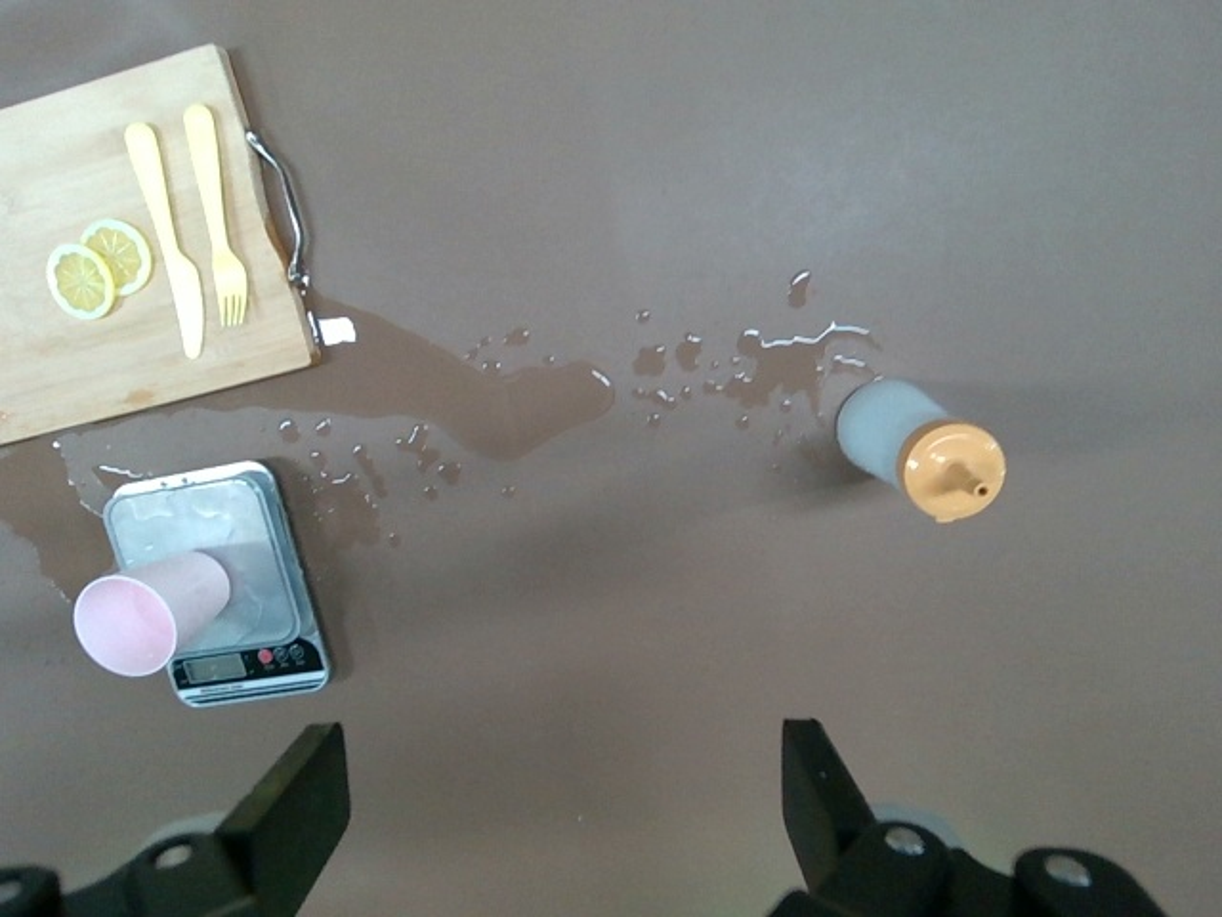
where is the pink cup relative to the camera? answer as x, y, z in cm, using x forward, y right, z up.
(51.2, -33.4, -10.8)
